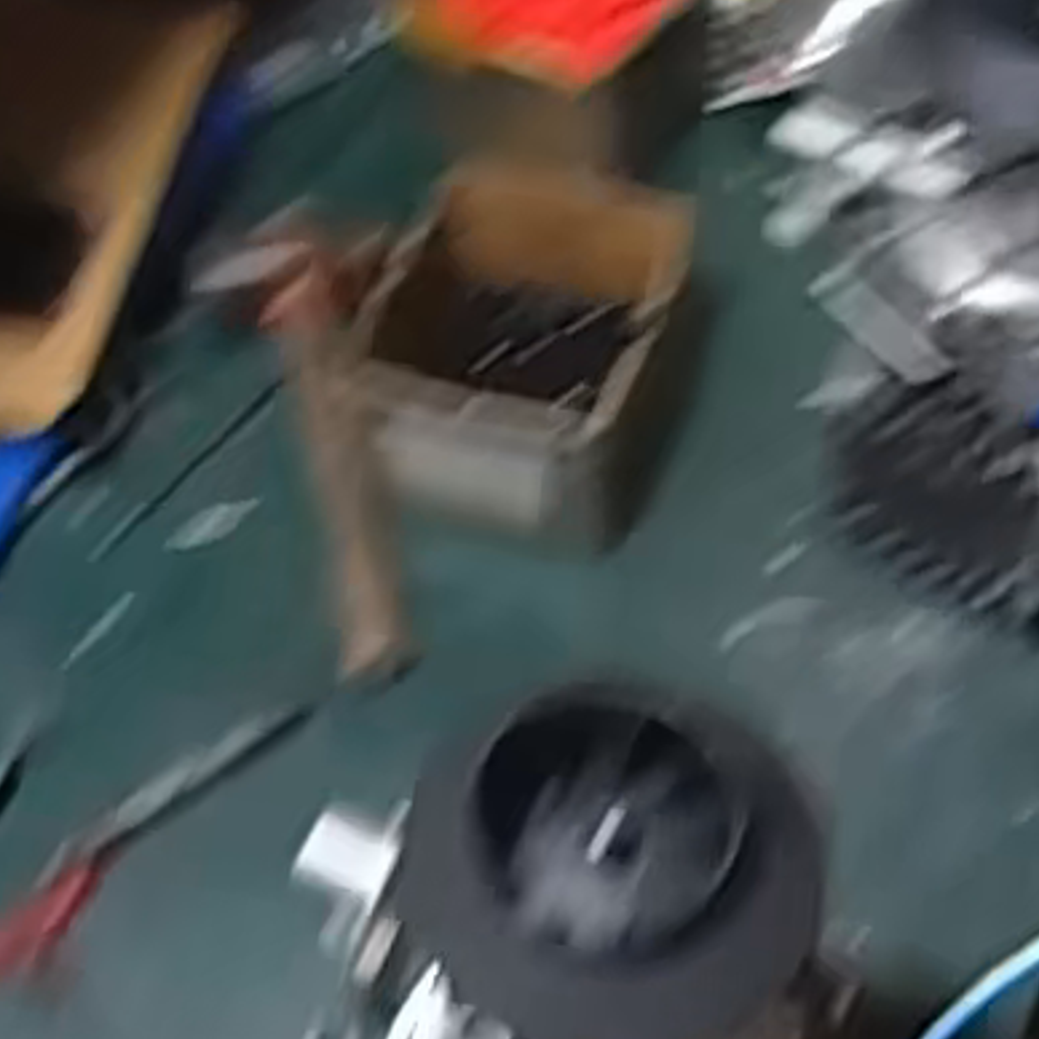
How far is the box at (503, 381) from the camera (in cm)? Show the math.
Edge pixels: (523, 169), (523, 540)
Actual size ≈ 18.5 cm
Size in pixels = 540 - 169 = 371 px
Focal length ≈ 1750 px
Depth = focal length × actual size / size in pixels = 1750 × 18.5 / 371 = 87.3 cm
